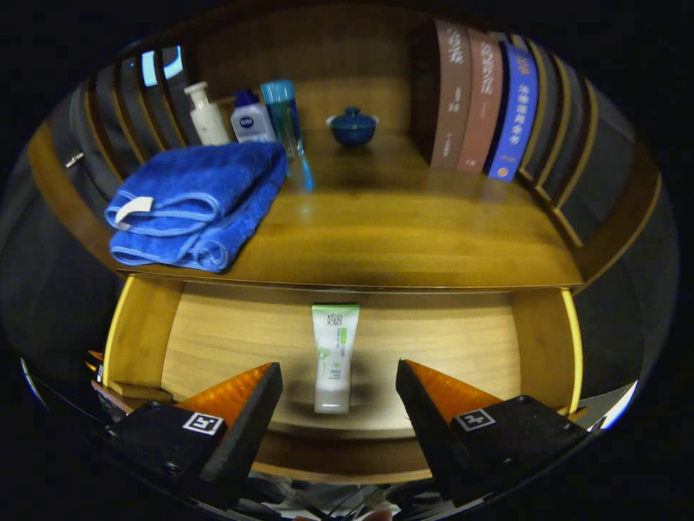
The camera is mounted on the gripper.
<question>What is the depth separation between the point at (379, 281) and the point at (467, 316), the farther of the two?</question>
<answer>Around 84 millimetres, I think.</answer>
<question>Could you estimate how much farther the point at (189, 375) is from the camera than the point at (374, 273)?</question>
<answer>by 46 millimetres</answer>
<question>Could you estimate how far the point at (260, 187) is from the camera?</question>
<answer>Looks like 219 millimetres.</answer>
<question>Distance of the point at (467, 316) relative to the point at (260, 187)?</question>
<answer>approx 286 millimetres</answer>
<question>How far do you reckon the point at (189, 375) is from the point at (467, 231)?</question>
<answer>About 370 millimetres.</answer>
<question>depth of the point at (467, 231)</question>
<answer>Looks like 197 millimetres.</answer>
